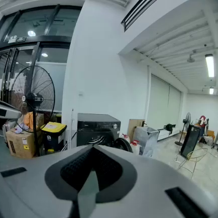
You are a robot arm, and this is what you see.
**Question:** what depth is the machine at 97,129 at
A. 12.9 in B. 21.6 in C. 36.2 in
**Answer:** C.

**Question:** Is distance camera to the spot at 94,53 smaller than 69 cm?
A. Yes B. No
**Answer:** B.

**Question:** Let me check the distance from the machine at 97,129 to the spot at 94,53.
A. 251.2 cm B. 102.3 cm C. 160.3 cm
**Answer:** C.

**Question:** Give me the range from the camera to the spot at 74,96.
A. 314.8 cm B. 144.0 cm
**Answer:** B.

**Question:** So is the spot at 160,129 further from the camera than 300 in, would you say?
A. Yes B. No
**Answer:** B.

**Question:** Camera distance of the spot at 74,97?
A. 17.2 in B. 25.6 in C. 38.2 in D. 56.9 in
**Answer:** D.

